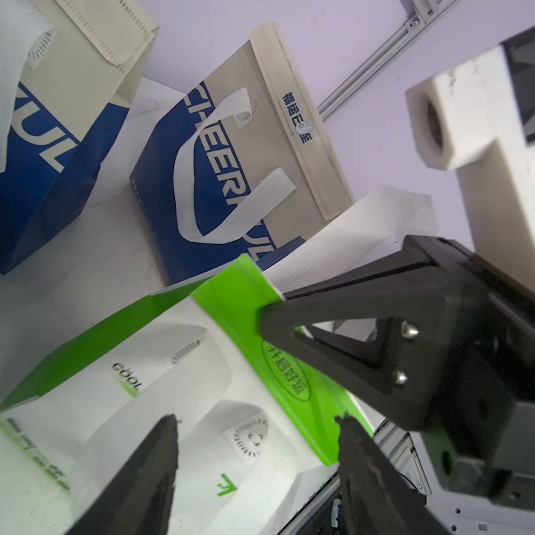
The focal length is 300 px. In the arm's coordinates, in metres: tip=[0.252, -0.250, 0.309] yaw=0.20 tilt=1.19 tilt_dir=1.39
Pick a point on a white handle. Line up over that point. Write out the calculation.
White handle: pixel (275, 188)
Going straight down, the gripper lands at: (46, 460)
Error right in the image ≈ 0.074 m
Error up in the image ≈ 0.200 m
Image right, in the arm's axes = (cos(yaw), sin(yaw)) = (cos(0.20), sin(0.20)) = (0.980, 0.199)
Image up, in the arm's axes = (-sin(yaw), cos(yaw)) = (-0.199, 0.980)
Move = error right * image right + error up * image up = 0.074 * (0.980, 0.199) + 0.200 * (-0.199, 0.980) = (0.033, 0.211) m
Target = tip + move = (0.252, -0.250) + (0.033, 0.211) = (0.285, -0.039) m
Distance to move = sqrt(0.033^2 + 0.211^2) = 0.214 m
Already lined up (within 0.02 m)? 0.214 >= 0.02, so no
